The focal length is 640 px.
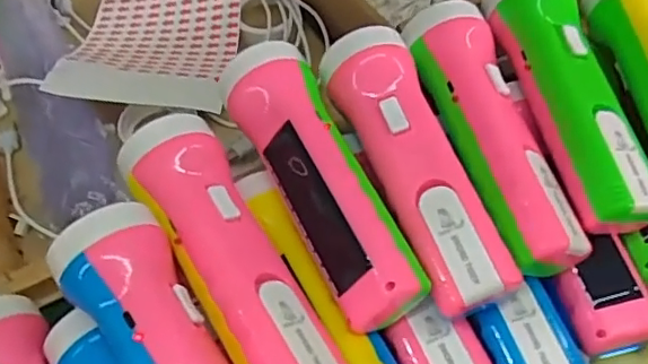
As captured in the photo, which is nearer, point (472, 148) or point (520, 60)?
point (472, 148)

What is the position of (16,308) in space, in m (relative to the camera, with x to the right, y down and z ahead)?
(-0.158, 0.065, 0.330)

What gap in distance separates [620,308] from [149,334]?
228 mm

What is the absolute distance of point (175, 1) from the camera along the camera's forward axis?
0.513 meters

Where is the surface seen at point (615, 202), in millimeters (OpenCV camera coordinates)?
(145, 10, 318)

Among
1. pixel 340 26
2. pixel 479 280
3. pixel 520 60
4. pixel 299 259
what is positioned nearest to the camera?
pixel 479 280

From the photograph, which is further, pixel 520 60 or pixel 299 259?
pixel 520 60

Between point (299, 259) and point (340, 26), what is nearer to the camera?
point (299, 259)

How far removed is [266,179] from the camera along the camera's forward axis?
35.5 cm

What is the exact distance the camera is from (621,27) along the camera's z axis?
37.7 centimetres

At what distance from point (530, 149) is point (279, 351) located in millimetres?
166

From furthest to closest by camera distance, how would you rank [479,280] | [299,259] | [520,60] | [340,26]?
[340,26]
[520,60]
[299,259]
[479,280]

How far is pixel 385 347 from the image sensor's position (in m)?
0.317

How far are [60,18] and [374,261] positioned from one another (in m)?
0.370

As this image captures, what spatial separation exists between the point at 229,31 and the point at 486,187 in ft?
0.825

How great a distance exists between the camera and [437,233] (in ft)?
1.014

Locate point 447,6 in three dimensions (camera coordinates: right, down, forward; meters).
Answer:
(0.071, -0.101, 0.370)

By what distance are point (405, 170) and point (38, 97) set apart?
259 millimetres

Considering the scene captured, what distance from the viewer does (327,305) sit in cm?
31.2

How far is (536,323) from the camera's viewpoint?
1.047 feet

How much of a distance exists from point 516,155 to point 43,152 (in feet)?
0.955

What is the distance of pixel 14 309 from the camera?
328mm

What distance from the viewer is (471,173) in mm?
333
